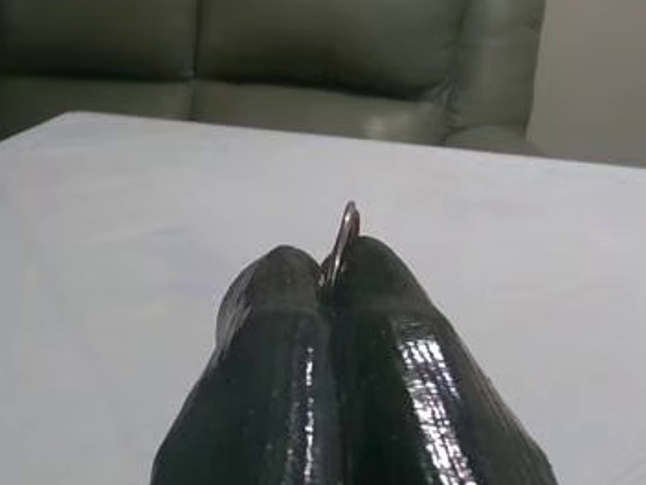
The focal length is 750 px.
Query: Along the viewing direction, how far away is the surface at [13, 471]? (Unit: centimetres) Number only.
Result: 26.9
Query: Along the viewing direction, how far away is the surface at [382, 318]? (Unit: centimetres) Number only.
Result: 7.4
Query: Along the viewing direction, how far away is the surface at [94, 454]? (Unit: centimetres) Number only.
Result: 28.3
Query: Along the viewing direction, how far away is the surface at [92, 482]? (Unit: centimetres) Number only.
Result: 26.9
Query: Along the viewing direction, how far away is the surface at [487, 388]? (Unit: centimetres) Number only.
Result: 7.0
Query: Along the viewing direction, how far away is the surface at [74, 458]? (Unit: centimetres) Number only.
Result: 28.0
